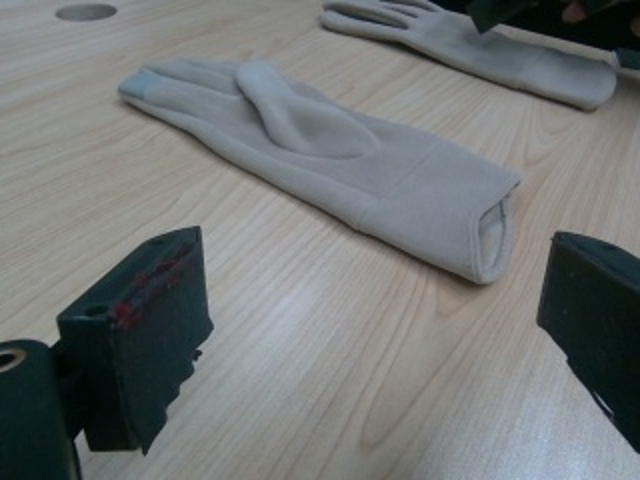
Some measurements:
The surface at (251, 321) is less than 39 cm from camera, true? Reply YES or NO.
YES
Depth to the surface at (113, 357), please. (Unit: cm) Roughly is fine.
6 cm
camera to the surface at (359, 91) distance pls
(Unit: cm) Roughly is fine.
30 cm
